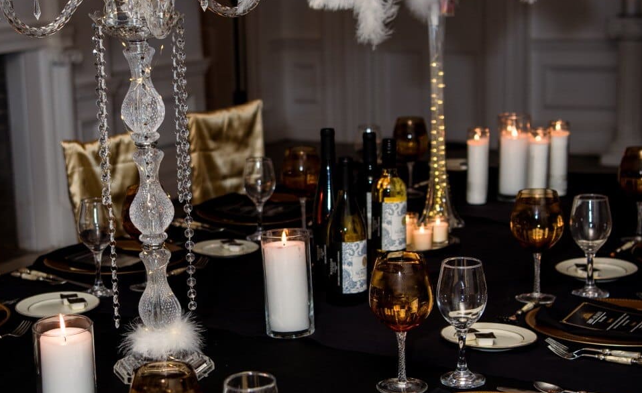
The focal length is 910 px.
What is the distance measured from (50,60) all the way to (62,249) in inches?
91.4

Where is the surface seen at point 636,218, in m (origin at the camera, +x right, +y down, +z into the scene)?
(0.75, 0.05, 2.16)

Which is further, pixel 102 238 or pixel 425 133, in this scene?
pixel 425 133

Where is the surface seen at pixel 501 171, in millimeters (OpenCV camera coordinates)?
(476, -66, 2415)

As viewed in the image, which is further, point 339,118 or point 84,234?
point 339,118

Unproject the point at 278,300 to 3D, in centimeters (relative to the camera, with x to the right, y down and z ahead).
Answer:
(-6, 16, 140)

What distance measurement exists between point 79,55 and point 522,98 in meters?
3.06

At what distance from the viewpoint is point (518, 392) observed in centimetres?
117

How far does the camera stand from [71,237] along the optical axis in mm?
4207

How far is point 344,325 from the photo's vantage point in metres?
1.46

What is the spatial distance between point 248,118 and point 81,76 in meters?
1.52

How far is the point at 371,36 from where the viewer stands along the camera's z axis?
208 cm

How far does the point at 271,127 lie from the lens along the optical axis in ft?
23.0

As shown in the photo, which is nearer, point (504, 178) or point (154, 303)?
point (154, 303)

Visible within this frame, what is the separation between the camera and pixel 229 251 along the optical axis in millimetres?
1913

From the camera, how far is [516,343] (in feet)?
4.42

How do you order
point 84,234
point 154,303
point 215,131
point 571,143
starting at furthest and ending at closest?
point 571,143
point 215,131
point 84,234
point 154,303

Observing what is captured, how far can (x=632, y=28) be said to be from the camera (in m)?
5.38

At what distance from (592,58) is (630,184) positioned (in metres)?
4.08

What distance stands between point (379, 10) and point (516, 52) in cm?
413

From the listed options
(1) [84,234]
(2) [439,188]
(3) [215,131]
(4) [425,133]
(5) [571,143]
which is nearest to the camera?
(1) [84,234]

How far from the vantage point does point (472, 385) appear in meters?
1.20

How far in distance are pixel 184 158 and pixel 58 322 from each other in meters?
0.30
